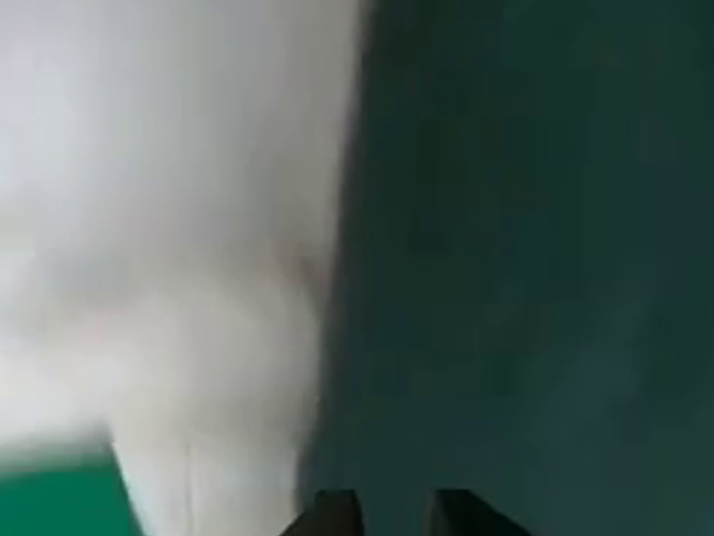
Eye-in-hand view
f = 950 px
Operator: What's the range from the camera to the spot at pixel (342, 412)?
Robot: 17.0 centimetres
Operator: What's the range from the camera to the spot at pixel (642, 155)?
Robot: 17.5 centimetres
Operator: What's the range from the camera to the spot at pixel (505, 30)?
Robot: 16.8 centimetres
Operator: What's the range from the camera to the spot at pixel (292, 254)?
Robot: 16.5 centimetres
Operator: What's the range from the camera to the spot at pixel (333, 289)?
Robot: 16.7 centimetres
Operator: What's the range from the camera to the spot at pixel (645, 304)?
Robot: 17.8 centimetres
